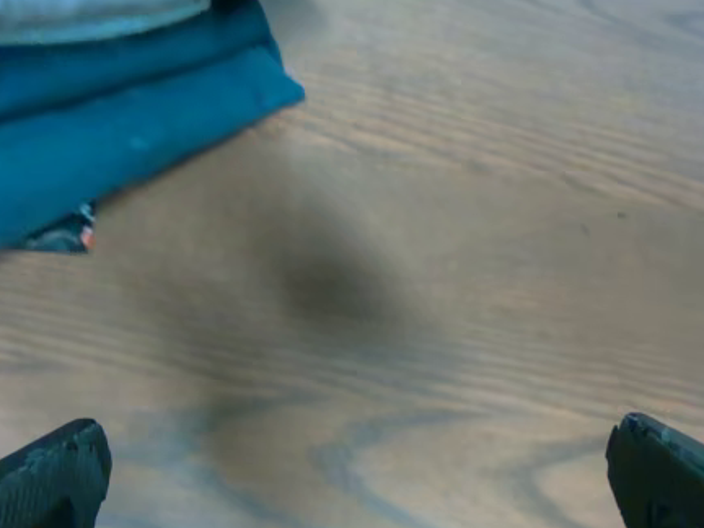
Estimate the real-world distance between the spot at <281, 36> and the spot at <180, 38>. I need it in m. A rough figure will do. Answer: about 0.14 m
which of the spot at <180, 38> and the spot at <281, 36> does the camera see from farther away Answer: the spot at <281, 36>
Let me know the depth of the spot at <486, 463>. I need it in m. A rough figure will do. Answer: about 0.31 m
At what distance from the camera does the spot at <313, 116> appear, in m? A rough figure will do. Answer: about 0.40 m
